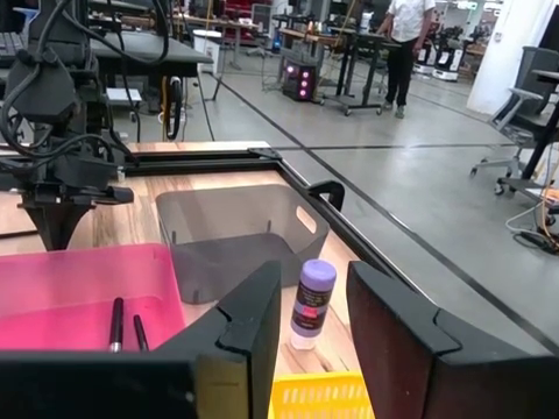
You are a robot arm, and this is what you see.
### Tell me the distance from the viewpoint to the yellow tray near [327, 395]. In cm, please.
Roughly 31.1 centimetres.

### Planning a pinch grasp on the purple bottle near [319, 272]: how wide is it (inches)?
Roughly 1.2 inches.

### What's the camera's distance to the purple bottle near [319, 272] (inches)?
Roughly 14.1 inches.

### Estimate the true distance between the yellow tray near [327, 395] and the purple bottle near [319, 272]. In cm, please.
Roughly 10.5 centimetres.

